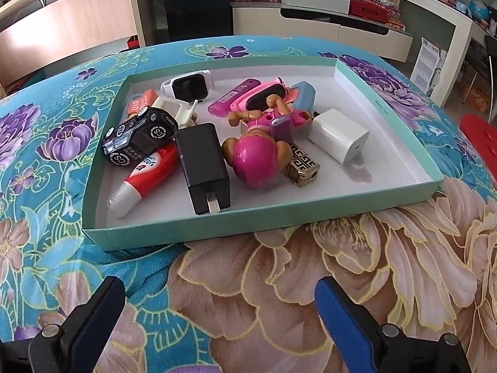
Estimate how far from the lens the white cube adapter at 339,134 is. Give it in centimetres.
18.2 cm.
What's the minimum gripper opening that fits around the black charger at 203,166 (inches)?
1.0 in.
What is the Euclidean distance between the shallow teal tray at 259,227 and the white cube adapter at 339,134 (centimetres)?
10.6 cm.
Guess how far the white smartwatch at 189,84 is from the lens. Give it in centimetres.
24.6 cm.
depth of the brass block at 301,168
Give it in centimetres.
17.6 cm.
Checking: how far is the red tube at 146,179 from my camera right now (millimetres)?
180 mm.
